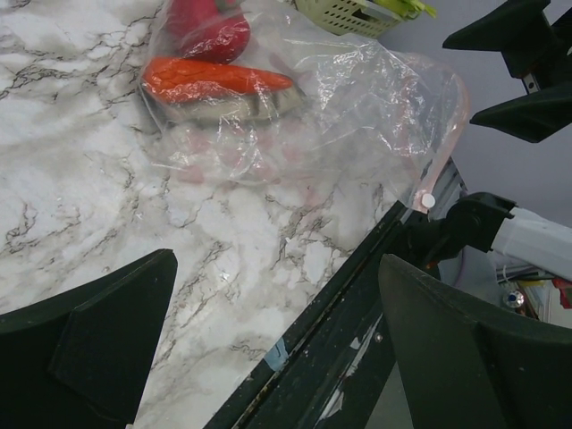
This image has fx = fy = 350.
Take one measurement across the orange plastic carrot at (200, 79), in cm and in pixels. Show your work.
Actual size ≈ 14.7 cm
Opposite edges: (144, 79), (290, 79)
Size in the image = 290 - 144 = 146 px
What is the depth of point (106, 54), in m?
0.312
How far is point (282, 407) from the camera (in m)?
0.337
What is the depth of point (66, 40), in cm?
29.2
